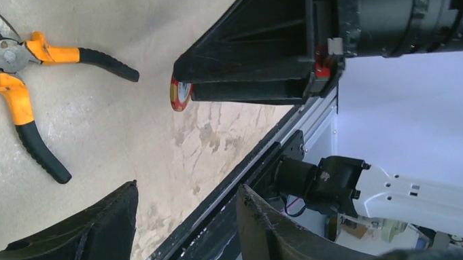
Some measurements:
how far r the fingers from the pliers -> 14.9 cm.
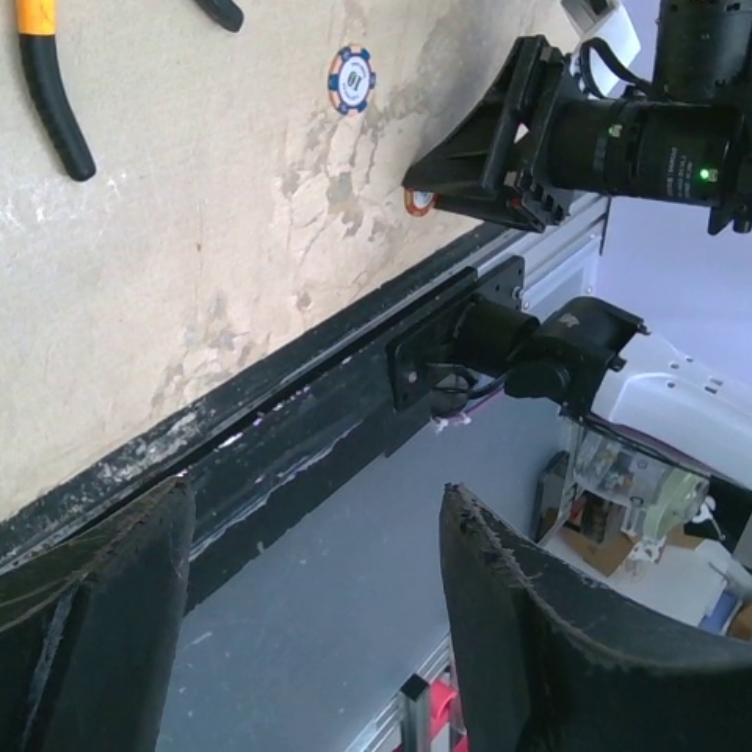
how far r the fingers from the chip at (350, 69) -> 33.2 cm.
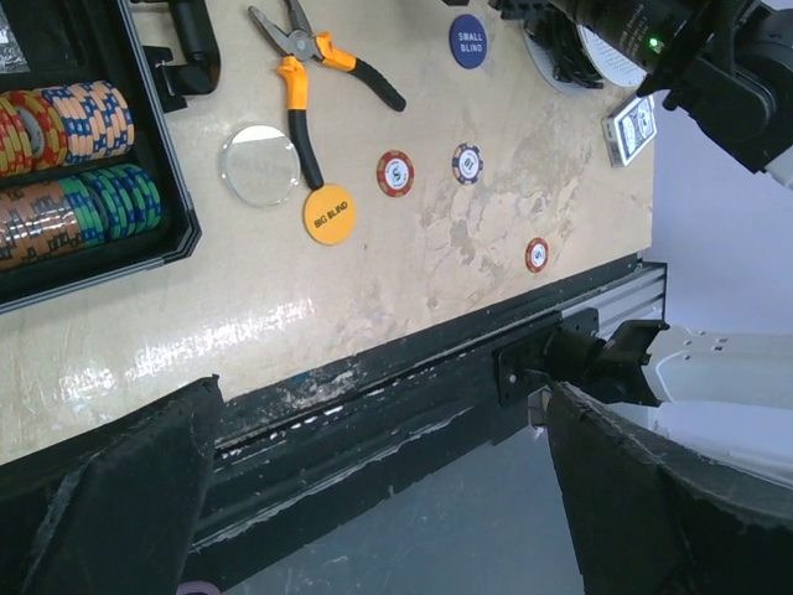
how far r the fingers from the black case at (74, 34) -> 28.4 cm.
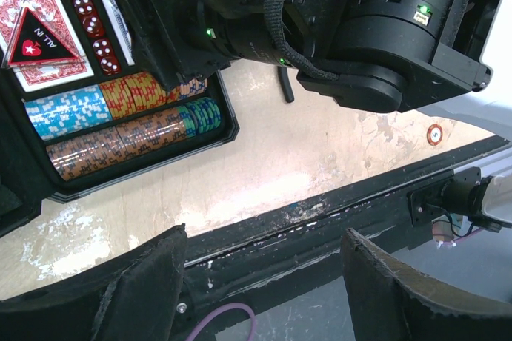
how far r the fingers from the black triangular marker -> 31.6 cm.
